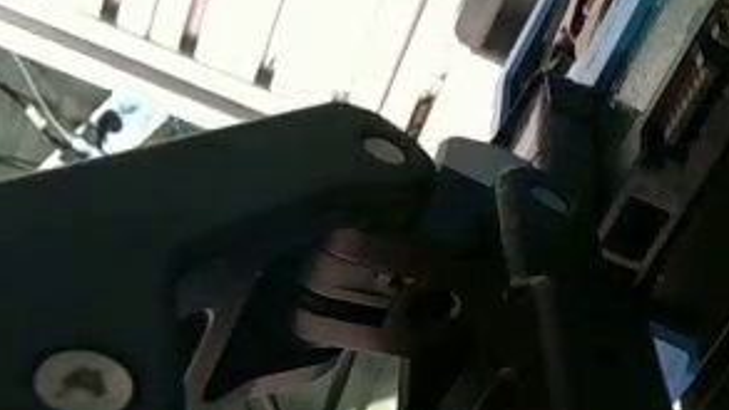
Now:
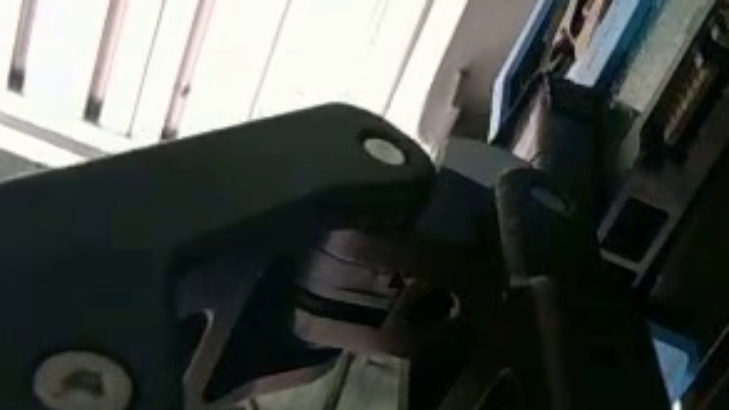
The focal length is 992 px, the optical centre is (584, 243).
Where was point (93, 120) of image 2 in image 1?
[110, 20]
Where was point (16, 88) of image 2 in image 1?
out of view
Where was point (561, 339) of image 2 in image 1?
on the gripper
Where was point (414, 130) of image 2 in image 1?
[451, 30]
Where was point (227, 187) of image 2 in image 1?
on the gripper
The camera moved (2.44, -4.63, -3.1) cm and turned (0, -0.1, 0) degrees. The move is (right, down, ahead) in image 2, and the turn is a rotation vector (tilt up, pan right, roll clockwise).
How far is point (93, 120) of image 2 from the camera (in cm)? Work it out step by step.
Match in image 1: (110, 20)
Lens distortion: small
Corrected for the turn = (110, 20) rotated by (0, 0.1, 0) degrees = (112, 20)
Disparity in y = 20 - 120 = -100 px
Pixels from centre = 20 - 243 = -223 px
Depth = (focal length * move down - pixels from centre * move ahead) / disparity = (992 * (-4.63) - (-223) * (-3.1)) / (-100) = (-4592.96 - 691.3) / (-100) = -5284.26 / (-100) = 52.8 cm
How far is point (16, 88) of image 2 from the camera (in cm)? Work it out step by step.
Match in image 1: out of view, so can't triangulate
Depth by eye ~ 51.4 cm
